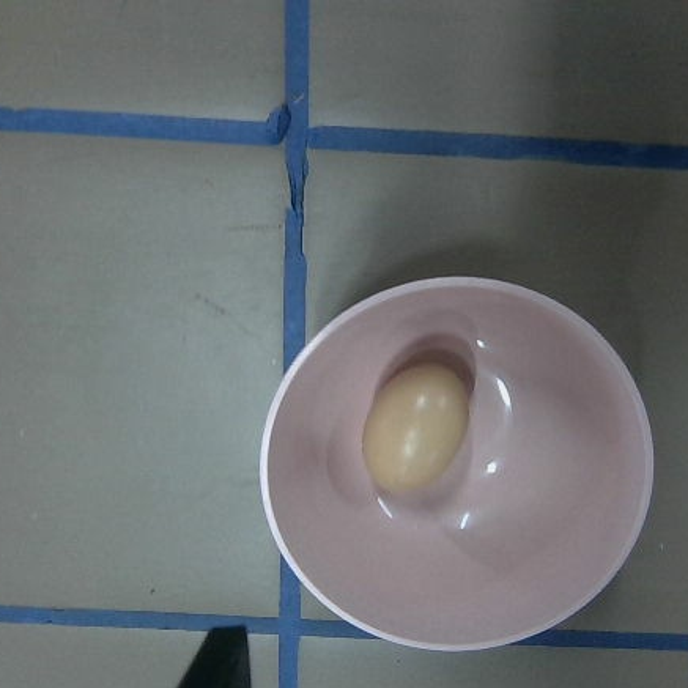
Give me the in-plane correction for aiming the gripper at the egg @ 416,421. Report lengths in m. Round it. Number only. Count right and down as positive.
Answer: [-0.01, -0.02]
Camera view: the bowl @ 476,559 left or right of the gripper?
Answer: right
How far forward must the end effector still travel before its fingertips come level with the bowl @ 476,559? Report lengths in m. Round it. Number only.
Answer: 0.17
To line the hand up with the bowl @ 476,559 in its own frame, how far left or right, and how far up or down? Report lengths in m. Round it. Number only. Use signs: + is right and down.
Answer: [0.02, 0.04]
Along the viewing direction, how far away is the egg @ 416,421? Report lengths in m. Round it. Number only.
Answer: 0.31
